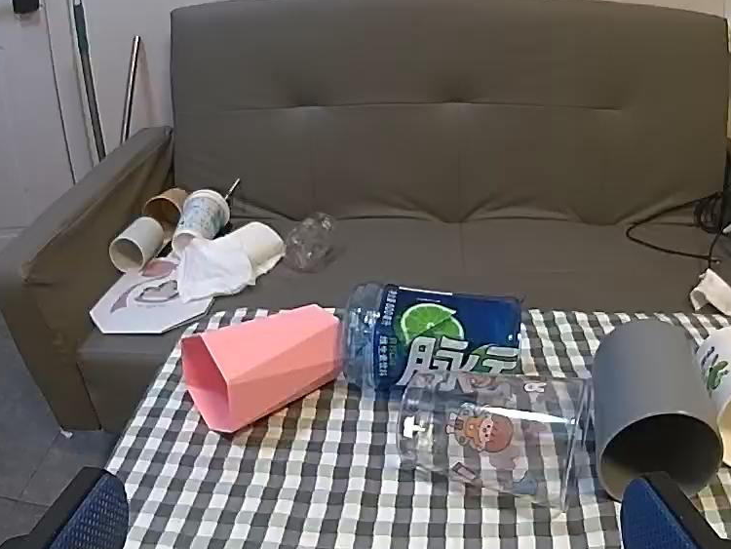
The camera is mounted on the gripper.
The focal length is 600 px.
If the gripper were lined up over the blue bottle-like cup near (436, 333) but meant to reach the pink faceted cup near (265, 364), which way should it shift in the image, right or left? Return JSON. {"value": "left"}
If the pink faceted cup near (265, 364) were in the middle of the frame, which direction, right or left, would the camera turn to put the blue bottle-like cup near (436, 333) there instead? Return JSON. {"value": "right"}
